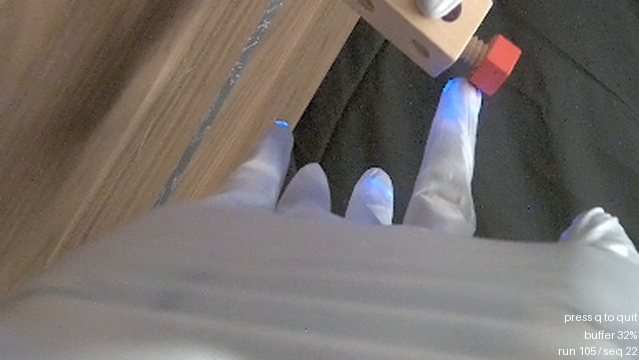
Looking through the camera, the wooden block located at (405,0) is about 0.120m away.
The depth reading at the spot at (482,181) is 0.565m.
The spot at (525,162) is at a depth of 0.550m.
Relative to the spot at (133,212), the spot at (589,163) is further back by 0.182m.
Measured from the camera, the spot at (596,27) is 0.523m away.
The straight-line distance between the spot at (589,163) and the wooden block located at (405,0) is 0.583m.
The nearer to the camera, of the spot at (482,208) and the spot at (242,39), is the spot at (242,39).
